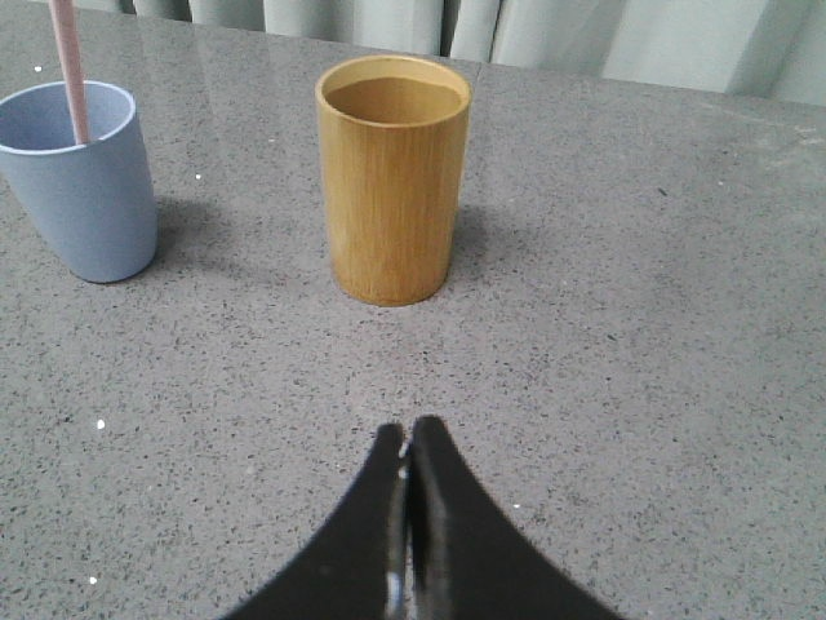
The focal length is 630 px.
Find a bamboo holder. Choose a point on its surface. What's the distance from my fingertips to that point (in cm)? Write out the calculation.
Where the fingertips would meet: at (425, 469), depth ≈ 11.7 cm
Bamboo holder: at (391, 110), depth ≈ 37.2 cm
Ahead = object depth − fingertip depth = 37.2 − 11.7 = 25.5 cm
Right of the fingertips ≈ -1.3 cm
Down from the fingertips ≈ -14.0 cm
Distance = √(ahead² + right² + down²) = √(25.5² + (-1.3)² + (-14.0)²) = 29.1 cm
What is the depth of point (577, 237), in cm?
46.4
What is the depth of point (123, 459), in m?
0.319
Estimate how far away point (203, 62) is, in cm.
62.3
